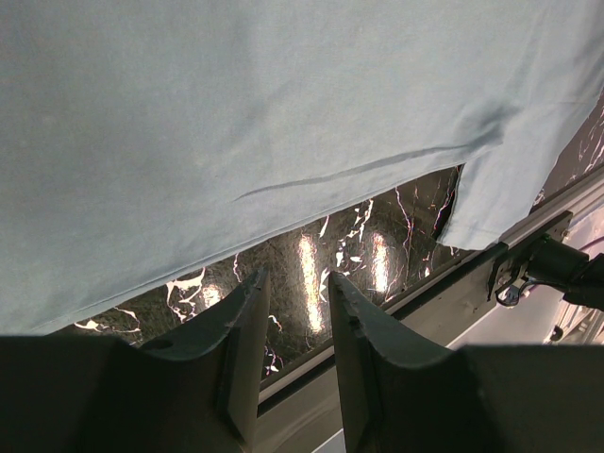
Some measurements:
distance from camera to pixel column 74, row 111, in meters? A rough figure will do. 0.15 m.
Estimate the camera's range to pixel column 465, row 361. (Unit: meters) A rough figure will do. 0.03 m.
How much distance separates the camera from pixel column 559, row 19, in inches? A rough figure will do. 13 in.
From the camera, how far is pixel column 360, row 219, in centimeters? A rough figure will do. 29 cm.
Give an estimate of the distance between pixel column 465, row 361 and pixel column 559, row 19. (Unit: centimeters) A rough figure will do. 42 cm.
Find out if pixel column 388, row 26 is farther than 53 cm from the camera Nope.
